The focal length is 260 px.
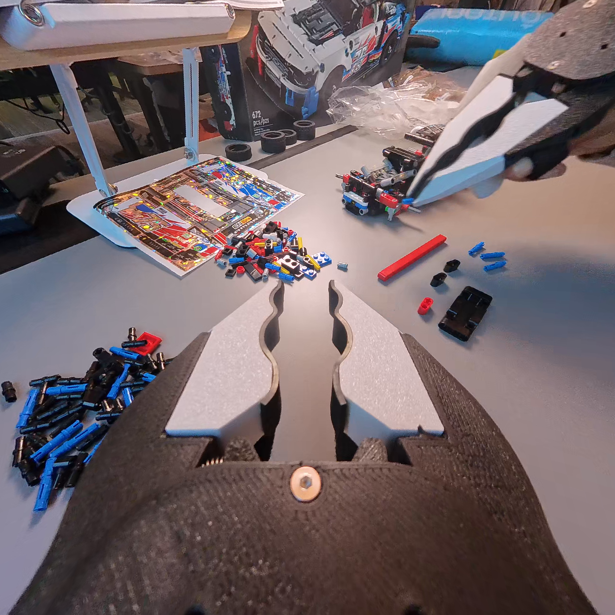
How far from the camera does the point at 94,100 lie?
252.1 centimetres

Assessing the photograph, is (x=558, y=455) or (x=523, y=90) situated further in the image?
(x=523, y=90)

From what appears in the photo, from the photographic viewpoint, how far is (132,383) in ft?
0.570

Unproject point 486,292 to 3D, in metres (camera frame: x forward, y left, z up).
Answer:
(0.236, -0.164, 0.014)

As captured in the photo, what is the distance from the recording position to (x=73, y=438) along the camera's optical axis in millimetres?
151

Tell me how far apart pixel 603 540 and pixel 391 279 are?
19.7 cm

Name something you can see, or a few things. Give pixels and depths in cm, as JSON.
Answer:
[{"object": "sticker sheet", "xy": [196, 206], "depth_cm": 32.0}, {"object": "grey table", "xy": [165, 300], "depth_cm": 22.9}]

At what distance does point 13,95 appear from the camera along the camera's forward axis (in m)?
1.002

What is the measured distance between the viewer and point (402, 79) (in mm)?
566

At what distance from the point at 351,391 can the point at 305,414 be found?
104mm

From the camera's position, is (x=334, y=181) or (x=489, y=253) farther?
(x=334, y=181)

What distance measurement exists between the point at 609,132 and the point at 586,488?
0.819 ft

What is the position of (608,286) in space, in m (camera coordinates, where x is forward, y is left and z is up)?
(0.242, -0.282, 0.020)

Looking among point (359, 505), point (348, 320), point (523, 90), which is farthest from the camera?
point (523, 90)

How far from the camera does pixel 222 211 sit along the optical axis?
318 millimetres

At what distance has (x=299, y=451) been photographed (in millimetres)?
152

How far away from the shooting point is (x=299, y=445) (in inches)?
6.07

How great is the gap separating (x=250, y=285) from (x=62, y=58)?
0.216 metres
